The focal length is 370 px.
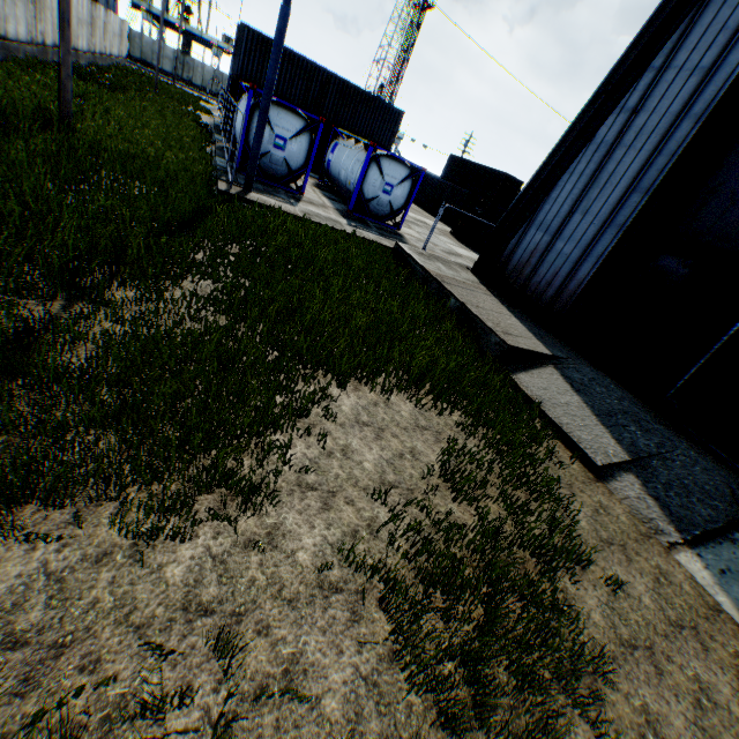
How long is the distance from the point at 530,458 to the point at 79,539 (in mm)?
5489

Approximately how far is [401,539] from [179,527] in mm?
2038

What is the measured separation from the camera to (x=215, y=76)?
171 ft

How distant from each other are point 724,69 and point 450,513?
1164 cm

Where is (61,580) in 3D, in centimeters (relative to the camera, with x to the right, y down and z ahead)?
(-201, 138, 242)

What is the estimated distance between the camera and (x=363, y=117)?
2786cm

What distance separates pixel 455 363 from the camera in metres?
6.79

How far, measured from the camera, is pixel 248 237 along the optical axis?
9.18 meters

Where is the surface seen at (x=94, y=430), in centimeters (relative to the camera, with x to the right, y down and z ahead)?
(-252, 56, 339)

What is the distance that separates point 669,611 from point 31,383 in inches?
284

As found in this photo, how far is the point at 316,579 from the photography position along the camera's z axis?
10.0ft

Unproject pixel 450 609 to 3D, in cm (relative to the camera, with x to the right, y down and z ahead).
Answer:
(70, 205, 316)

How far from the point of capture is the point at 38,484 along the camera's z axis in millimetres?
2645

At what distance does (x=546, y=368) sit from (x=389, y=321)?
13.1ft

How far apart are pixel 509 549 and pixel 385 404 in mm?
2489

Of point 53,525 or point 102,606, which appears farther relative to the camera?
point 53,525

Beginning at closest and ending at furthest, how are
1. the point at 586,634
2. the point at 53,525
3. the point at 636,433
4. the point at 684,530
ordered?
the point at 53,525 → the point at 586,634 → the point at 684,530 → the point at 636,433

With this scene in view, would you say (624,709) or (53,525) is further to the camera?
(624,709)

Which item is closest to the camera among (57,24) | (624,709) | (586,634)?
(624,709)

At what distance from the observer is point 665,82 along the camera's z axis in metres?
9.29

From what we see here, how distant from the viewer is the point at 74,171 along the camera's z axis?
25.8 ft

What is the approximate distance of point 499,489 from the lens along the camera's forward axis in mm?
4828

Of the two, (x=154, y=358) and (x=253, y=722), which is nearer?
(x=253, y=722)
